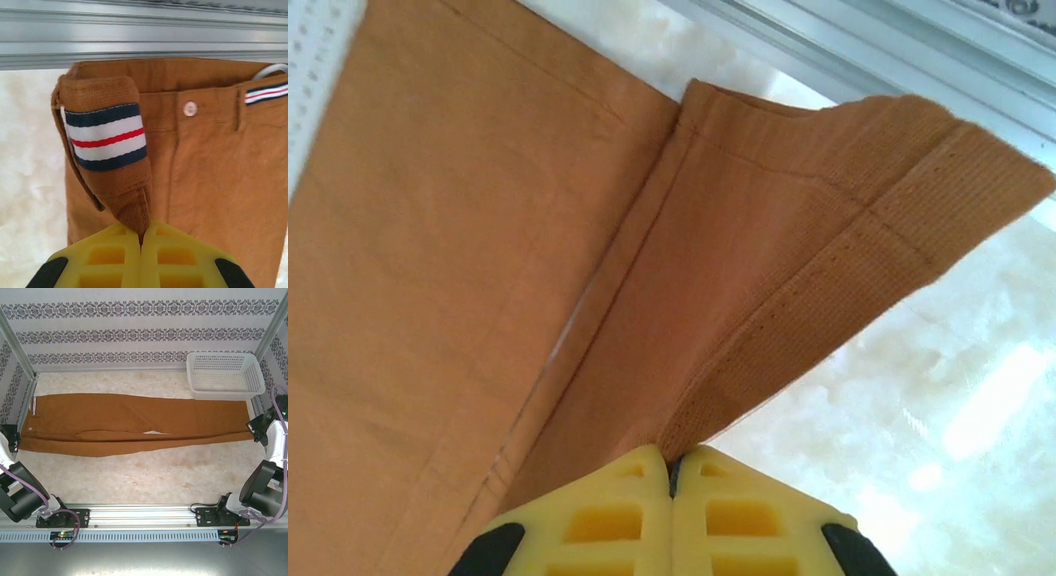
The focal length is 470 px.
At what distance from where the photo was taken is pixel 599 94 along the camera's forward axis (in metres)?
0.22

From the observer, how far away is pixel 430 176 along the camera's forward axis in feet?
0.83

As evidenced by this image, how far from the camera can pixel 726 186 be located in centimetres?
20.2

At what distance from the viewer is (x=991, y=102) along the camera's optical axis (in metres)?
0.18

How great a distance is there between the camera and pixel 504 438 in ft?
0.87

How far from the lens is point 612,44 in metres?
0.22

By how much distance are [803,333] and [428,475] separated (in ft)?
0.94

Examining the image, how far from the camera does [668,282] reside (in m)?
0.22

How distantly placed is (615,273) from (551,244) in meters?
0.04

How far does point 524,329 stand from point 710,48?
16.5cm

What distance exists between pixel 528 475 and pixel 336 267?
0.17m

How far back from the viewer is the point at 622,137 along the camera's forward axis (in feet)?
0.73

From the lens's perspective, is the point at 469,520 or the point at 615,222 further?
the point at 469,520

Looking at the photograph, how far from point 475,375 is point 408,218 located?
0.10m

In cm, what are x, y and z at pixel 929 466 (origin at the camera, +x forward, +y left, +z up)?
(20.7, -11.4, -7.7)

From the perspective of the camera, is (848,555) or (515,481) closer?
(848,555)

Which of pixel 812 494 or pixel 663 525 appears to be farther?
pixel 812 494

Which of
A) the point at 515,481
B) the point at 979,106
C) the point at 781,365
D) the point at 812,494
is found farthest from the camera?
the point at 515,481

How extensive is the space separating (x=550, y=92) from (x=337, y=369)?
219mm

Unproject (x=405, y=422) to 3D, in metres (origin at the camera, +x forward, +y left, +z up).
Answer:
(0.284, 0.161, -0.078)

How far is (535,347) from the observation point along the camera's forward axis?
0.25m

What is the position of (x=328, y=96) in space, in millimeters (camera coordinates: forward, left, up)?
(260, 191, 109)

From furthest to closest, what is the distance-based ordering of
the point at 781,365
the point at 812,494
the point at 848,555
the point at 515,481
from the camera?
the point at 515,481, the point at 812,494, the point at 781,365, the point at 848,555
